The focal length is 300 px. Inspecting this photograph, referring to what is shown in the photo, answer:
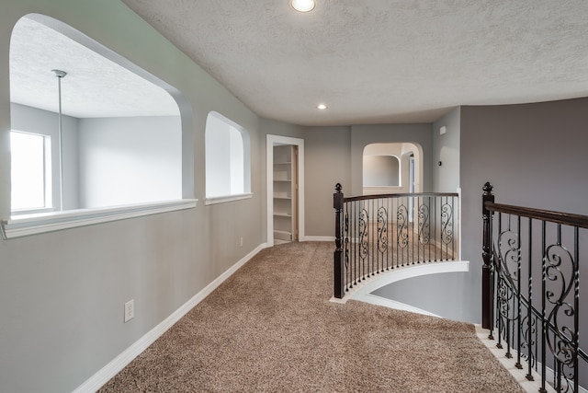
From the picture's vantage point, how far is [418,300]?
4504mm

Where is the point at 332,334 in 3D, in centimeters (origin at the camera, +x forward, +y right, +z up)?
(223, 29, -103)

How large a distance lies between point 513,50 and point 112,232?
3372 millimetres

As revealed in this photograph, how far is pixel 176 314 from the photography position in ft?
8.07

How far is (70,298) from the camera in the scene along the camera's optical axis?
4.98 ft

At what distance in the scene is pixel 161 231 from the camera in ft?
7.44

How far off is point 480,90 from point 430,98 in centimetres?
57

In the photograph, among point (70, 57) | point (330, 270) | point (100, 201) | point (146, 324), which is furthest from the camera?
point (100, 201)

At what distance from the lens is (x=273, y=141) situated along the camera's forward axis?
533cm

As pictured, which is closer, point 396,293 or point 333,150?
point 396,293

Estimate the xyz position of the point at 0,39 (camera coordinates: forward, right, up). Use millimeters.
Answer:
(1183, -1166, 624)

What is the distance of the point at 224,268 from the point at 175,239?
1.20m

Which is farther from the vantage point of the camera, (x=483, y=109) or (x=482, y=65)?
(x=483, y=109)

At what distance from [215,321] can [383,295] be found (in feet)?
9.16

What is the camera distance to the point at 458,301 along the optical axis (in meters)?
4.40

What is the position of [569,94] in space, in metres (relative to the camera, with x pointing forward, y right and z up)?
(3.84, 3.55, 1.32)

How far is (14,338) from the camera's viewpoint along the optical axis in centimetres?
124

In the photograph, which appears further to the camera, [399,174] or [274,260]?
[399,174]

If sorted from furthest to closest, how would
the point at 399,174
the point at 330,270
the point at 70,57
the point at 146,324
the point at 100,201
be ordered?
1. the point at 399,174
2. the point at 100,201
3. the point at 330,270
4. the point at 70,57
5. the point at 146,324

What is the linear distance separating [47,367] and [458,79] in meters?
4.07

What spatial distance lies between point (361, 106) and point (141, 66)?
10.3 feet

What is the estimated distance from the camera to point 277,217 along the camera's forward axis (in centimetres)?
619

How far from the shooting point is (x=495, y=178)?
4359 millimetres
